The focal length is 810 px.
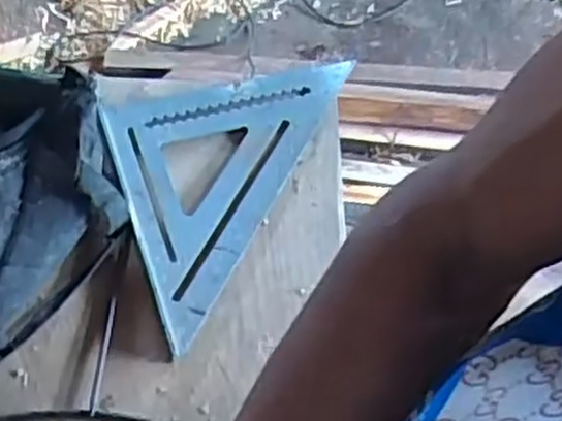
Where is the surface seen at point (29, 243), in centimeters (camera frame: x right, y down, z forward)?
(-23.1, 3.0, 73.2)

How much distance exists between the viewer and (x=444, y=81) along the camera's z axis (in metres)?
1.911

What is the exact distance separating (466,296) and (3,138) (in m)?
0.530

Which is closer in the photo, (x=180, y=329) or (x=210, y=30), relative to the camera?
(x=180, y=329)

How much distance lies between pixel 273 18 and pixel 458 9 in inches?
18.83

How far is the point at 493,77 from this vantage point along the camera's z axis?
1.964m

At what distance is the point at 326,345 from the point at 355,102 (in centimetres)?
141.0

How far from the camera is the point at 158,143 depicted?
0.858 m

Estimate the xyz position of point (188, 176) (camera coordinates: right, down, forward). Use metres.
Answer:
(-0.097, -0.035, 0.843)

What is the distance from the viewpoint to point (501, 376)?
370 mm

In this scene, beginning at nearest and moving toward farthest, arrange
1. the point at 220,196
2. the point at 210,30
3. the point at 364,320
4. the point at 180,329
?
the point at 364,320
the point at 180,329
the point at 220,196
the point at 210,30

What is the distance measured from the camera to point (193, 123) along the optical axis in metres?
0.877

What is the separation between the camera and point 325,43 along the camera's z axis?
6.635 feet

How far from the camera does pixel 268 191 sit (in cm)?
83.9

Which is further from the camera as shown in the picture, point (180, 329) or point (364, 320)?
point (180, 329)

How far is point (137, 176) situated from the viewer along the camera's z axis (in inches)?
32.59

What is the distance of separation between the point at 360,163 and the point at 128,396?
115.1 centimetres

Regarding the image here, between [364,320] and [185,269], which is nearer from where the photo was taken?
[364,320]

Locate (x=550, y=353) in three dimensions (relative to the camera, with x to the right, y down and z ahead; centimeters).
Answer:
(11.4, 6.1, 36.4)

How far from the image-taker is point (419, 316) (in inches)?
16.06

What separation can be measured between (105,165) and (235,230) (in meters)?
0.146

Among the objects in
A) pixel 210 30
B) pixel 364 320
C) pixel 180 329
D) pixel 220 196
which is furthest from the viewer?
pixel 210 30

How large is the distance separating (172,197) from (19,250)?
0.167 meters
